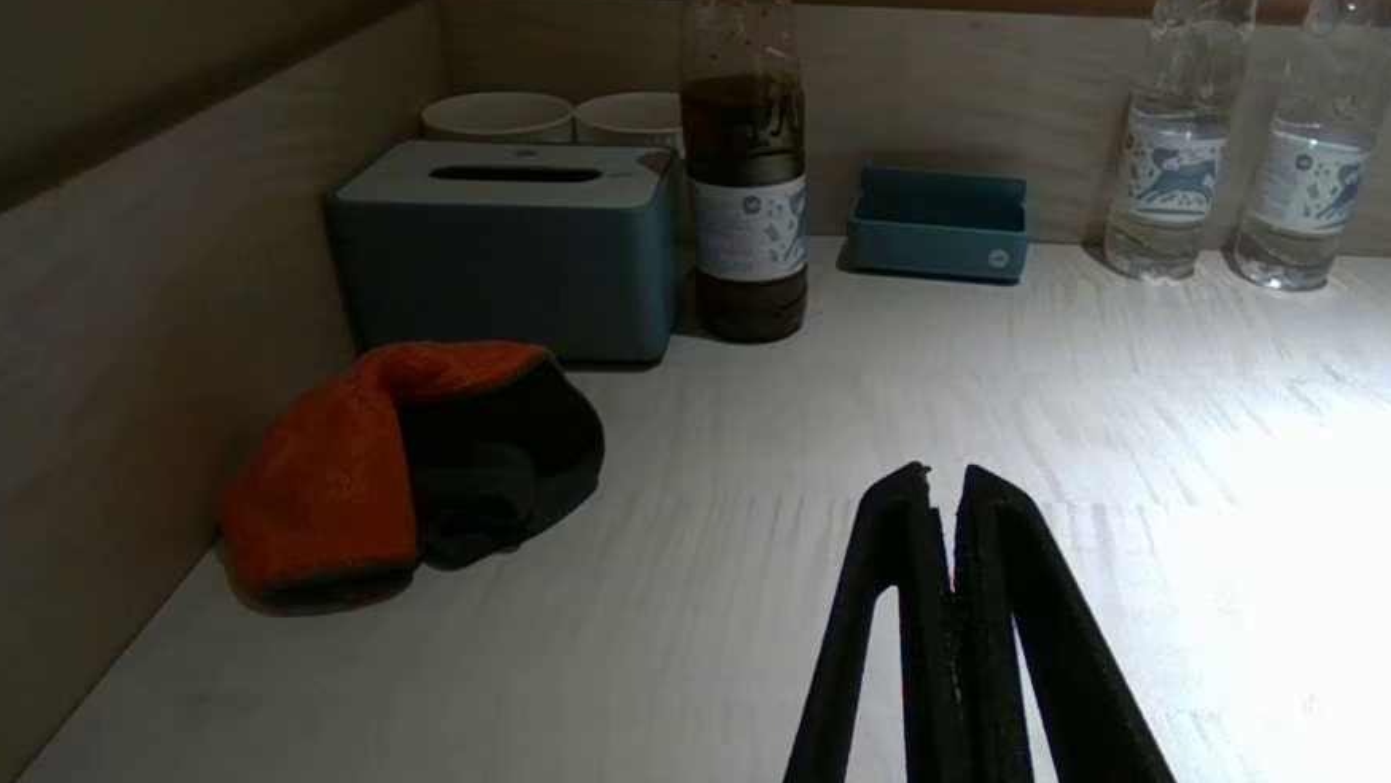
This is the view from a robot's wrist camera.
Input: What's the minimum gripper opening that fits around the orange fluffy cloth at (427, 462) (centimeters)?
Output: 8.7
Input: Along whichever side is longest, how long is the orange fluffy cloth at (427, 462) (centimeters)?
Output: 15.4
